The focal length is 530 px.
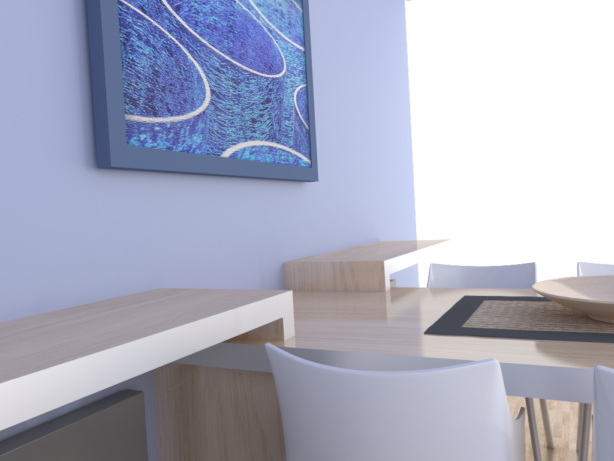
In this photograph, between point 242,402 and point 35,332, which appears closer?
point 35,332

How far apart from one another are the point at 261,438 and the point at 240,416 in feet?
0.27

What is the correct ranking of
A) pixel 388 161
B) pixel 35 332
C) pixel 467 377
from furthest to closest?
pixel 388 161
pixel 35 332
pixel 467 377

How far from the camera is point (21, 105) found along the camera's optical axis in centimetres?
124

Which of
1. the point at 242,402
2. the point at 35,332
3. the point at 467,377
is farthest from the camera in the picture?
the point at 242,402

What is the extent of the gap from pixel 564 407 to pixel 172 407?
2.06 meters

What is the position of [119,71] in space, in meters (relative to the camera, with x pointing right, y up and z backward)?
(-0.50, 0.42, -1.42)

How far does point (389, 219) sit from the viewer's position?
365 centimetres

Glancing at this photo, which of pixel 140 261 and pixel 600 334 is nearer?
pixel 600 334

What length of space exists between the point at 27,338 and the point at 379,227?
106 inches

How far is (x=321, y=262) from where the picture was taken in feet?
7.32

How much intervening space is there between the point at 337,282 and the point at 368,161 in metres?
1.32

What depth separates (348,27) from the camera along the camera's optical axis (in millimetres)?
3110

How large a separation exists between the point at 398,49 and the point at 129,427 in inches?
134

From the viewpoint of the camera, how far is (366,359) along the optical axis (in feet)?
3.98

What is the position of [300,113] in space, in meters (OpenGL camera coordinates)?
(-0.03, 0.52, -2.36)

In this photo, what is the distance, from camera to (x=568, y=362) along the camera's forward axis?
3.47ft

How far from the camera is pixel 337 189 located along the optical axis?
9.45 feet

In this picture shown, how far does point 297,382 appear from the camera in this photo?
98 cm

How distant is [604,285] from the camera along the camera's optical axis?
5.25ft

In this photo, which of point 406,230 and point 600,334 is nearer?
point 600,334

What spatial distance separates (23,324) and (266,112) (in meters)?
1.26

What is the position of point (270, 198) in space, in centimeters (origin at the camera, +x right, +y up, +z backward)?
(-15, 13, -224)
